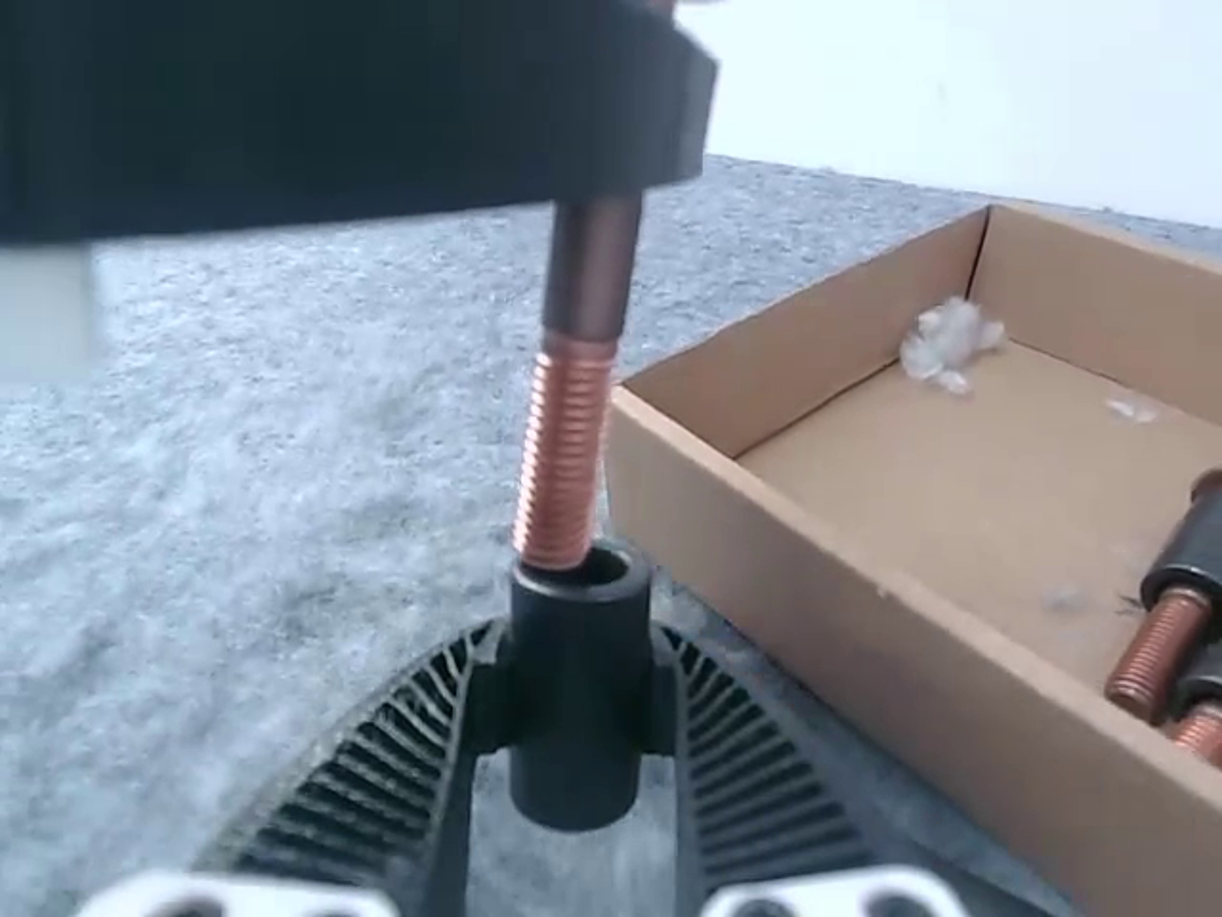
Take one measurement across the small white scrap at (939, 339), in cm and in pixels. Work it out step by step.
Physical size ≈ 1.9 cm
Edges: (916, 323), (971, 360)
Apparent size = √((971 - 916)² + (360 - 323)²) = 66 px
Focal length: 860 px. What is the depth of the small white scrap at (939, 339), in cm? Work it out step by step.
Distance = focal length × physical size / apparent size = 860 × 1.9 / 66 = 24.8 cm
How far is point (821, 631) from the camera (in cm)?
14.9
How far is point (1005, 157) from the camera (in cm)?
38.9
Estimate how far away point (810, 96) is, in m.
0.420
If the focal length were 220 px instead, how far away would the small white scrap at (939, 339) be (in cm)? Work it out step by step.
Distance = focal length × physical size / apparent size = 220 × 1.9 / 66 = 6.3 cm
